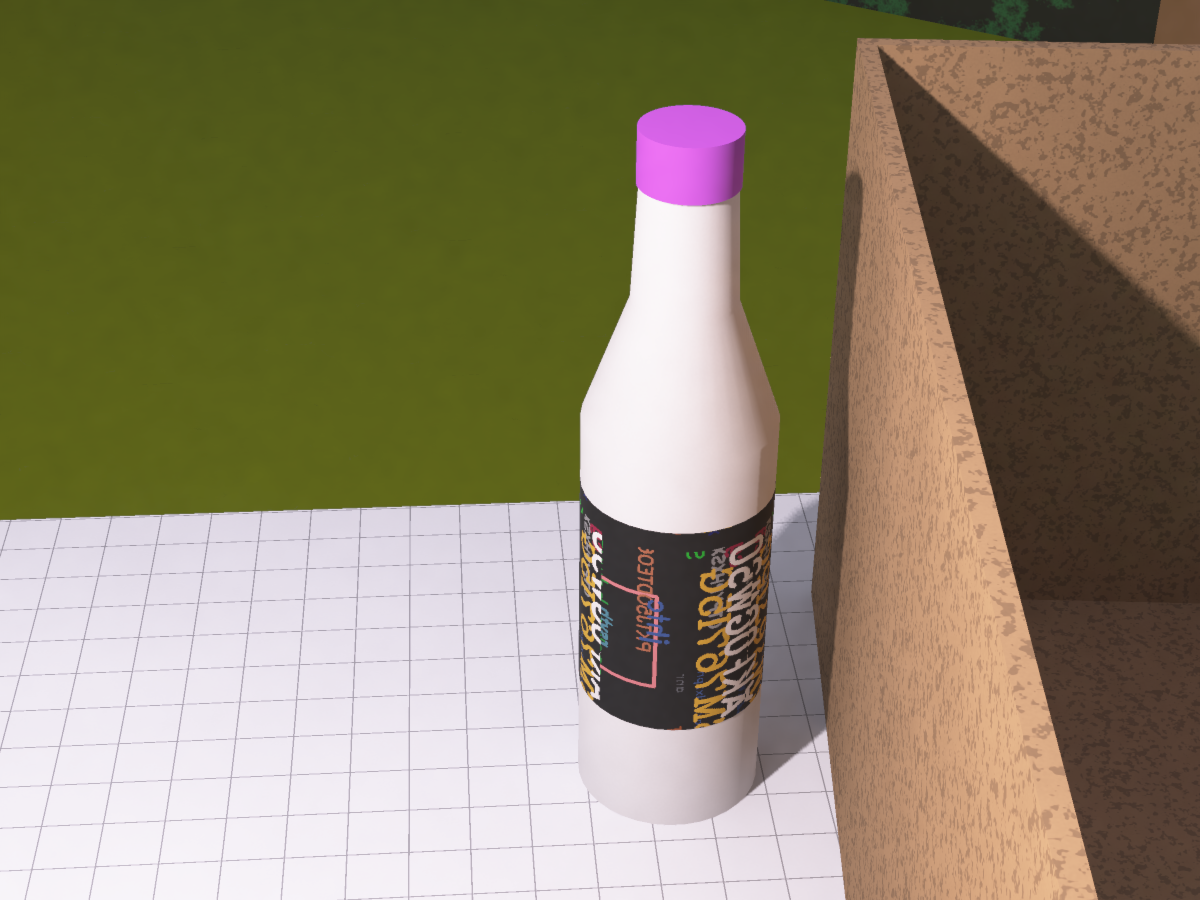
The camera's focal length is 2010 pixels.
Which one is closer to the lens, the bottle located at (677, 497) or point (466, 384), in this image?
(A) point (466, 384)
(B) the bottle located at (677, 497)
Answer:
(B)
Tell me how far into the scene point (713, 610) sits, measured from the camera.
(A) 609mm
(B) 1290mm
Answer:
(A)
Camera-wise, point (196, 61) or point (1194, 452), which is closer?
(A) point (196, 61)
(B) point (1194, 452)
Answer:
(B)
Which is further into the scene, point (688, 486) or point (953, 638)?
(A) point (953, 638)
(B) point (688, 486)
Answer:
(B)
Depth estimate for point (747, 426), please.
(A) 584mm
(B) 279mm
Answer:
(A)
